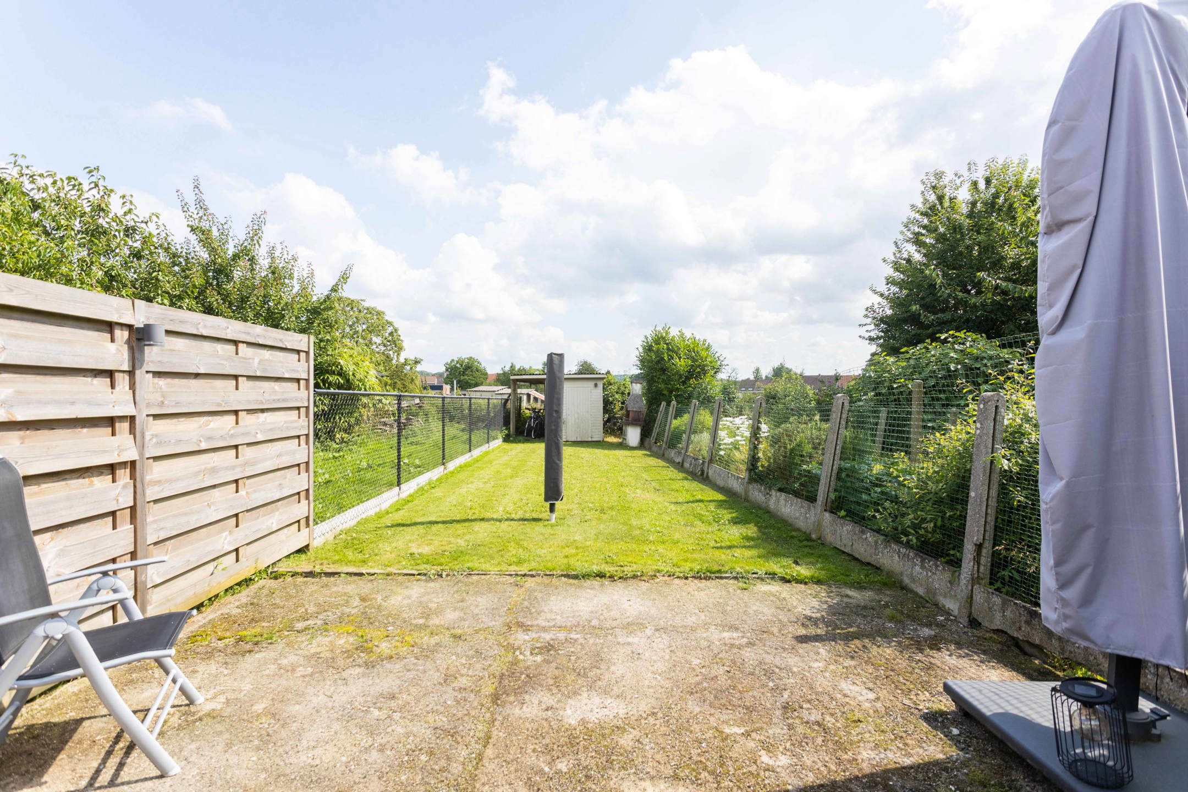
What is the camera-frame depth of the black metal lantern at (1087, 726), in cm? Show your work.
Edge pixels: (1083, 677), (1098, 787)
Actual size parallel to the image plane ≈ 34.5 cm
Apparent size = √((1098 - 1083)² + (787 - 677)²) = 111 px
Focal length ≈ 530 px
Depth = focal length · actual size / apparent size = 530 · 34.5 / 111 = 164.7 cm
